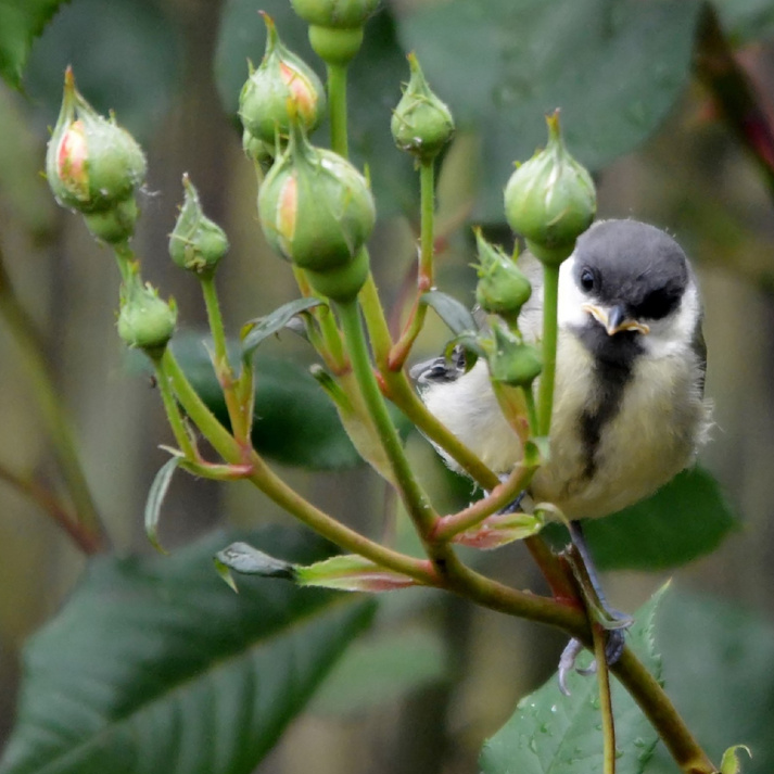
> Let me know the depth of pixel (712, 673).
roughly 19.6 inches
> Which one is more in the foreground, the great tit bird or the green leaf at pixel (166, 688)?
the green leaf
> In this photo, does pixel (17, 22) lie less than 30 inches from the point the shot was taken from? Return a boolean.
true
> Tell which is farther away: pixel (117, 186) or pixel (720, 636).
pixel (720, 636)
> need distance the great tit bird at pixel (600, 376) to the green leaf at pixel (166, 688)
roughly 4.8 inches
